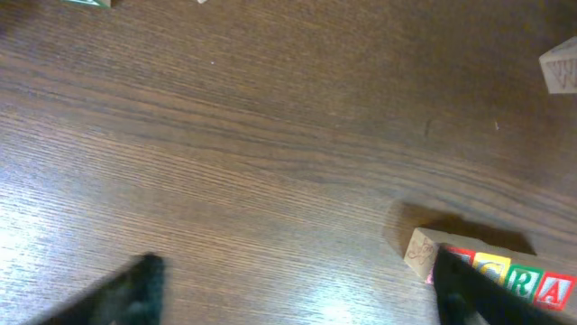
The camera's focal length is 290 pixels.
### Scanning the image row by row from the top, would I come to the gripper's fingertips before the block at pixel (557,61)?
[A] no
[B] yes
A

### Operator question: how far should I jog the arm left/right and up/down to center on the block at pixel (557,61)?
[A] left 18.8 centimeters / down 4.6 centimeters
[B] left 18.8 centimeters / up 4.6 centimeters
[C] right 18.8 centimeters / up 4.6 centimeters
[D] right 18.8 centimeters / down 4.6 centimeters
C

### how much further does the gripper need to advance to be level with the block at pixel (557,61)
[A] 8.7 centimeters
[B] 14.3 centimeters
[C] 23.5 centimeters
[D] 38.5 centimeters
B

